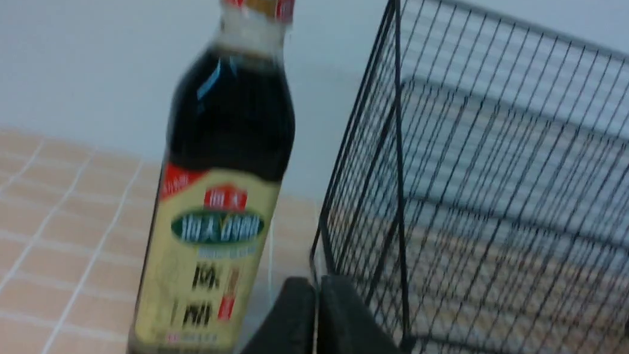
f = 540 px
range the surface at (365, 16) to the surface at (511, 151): 22.2 centimetres
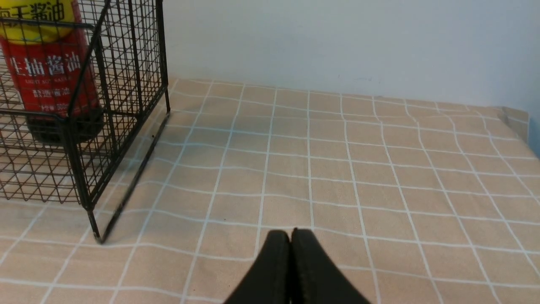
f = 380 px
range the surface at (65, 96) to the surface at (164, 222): 13.6 centimetres
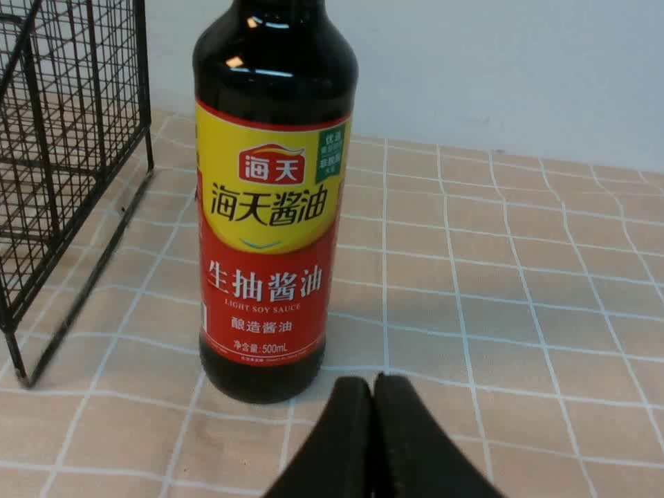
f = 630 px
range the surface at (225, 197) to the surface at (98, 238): 21.4 centimetres
